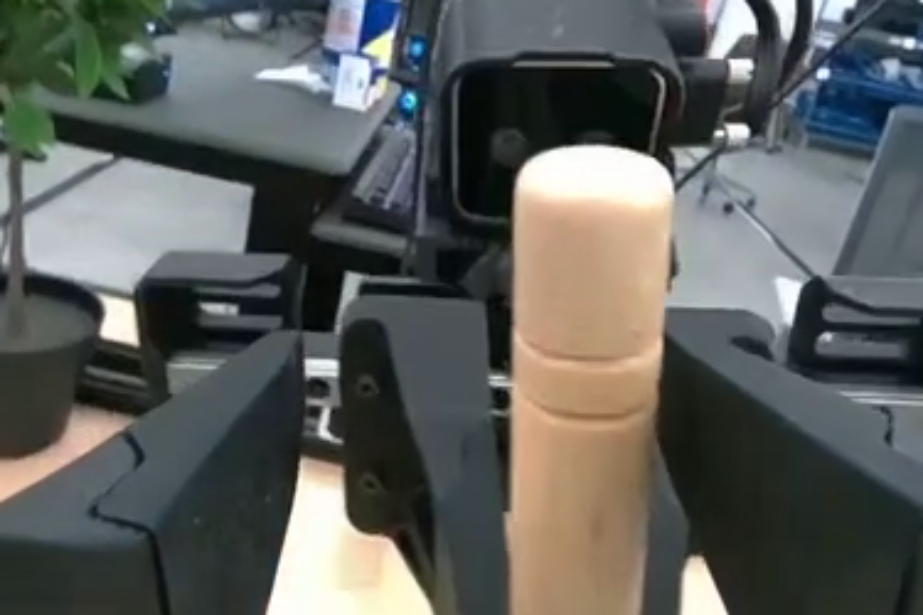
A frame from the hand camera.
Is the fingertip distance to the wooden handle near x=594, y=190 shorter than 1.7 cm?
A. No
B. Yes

A. No

